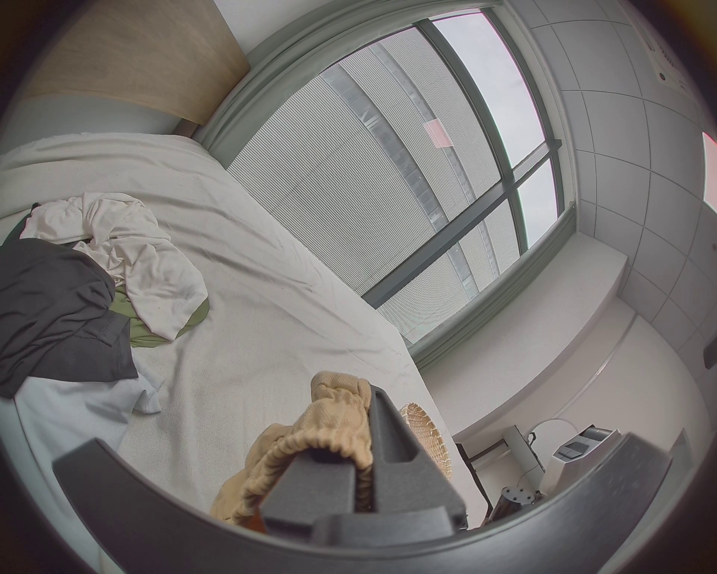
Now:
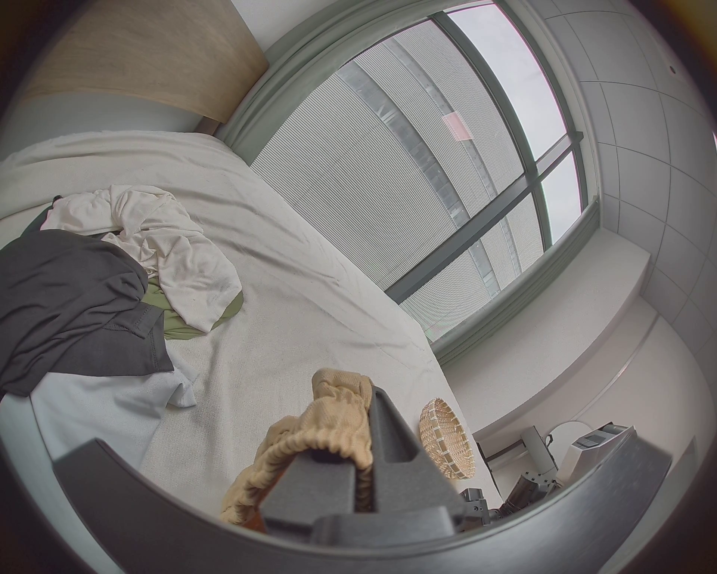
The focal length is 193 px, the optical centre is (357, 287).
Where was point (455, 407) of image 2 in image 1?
[432, 411]
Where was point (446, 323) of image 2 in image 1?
[424, 327]
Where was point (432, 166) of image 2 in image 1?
[409, 173]
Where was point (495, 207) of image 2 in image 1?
[473, 211]
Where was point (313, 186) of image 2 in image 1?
[289, 190]
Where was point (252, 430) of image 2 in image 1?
[216, 437]
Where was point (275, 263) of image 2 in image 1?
[245, 270]
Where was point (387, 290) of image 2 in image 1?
[364, 295]
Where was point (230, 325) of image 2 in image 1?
[195, 333]
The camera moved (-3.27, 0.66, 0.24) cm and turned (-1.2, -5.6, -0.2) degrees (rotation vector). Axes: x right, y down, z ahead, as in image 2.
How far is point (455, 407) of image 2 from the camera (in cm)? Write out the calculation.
In image 1: (432, 411)
Lens distortion: too large to triangulate
Depth by eye ≈ 89.6 cm
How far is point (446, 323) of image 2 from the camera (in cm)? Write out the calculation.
In image 1: (424, 327)
Lens distortion: small
With the camera's turn undone = (424, 327) rotated by (1.2, 5.6, 0.2) degrees = (445, 325)
Parallax in y = 325 − 323 = 2 px, too small to triangulate
Depth by eye ≈ 171.2 cm
